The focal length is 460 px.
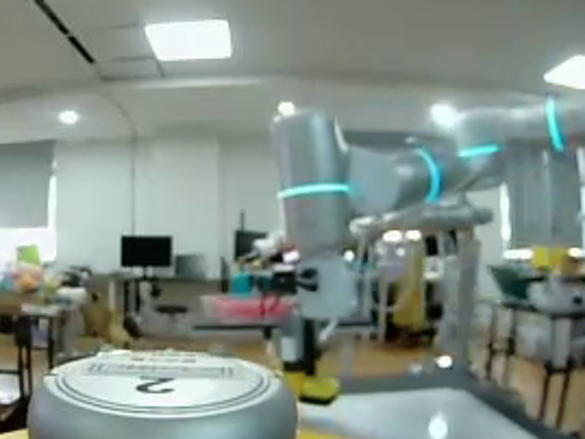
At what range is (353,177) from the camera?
0.671 metres

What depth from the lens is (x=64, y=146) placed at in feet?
15.563

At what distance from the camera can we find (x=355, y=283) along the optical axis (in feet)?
2.098

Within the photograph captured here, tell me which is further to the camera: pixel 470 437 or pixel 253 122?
pixel 253 122

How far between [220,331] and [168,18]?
2320mm

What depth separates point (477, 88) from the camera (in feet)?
14.701

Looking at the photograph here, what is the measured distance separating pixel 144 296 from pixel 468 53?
13.207 feet

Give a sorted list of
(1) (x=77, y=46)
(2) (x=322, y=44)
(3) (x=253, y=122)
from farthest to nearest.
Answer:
(3) (x=253, y=122)
(2) (x=322, y=44)
(1) (x=77, y=46)

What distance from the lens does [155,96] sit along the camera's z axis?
4.201 metres

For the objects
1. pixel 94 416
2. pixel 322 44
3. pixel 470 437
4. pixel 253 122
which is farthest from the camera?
pixel 253 122

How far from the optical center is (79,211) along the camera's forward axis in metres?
4.697

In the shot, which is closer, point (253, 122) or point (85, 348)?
point (85, 348)

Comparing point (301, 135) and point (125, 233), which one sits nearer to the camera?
point (301, 135)

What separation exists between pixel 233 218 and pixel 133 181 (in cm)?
117.2

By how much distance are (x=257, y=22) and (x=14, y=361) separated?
3270 mm

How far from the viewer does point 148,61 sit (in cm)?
367.0

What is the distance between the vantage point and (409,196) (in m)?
0.813

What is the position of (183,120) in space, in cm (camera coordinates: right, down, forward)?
(-116.9, -110.2, 491.5)

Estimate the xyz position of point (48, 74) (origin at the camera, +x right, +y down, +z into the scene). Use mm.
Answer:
(-2115, -1345, 3579)

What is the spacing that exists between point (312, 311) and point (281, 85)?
12.634 ft

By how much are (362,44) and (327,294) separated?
339.6cm

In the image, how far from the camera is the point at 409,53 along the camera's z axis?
3737 millimetres

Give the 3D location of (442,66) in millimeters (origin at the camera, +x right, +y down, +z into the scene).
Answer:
(1457, -1393, 3992)
